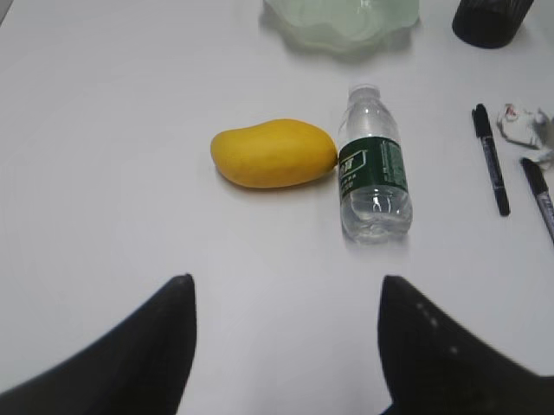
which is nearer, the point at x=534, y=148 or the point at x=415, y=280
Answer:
point at x=415, y=280
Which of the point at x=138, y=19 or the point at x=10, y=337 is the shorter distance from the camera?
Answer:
point at x=10, y=337
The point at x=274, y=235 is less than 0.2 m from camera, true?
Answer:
No
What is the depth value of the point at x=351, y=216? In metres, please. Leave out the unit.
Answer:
0.364
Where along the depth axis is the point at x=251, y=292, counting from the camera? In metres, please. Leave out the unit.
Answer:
0.362
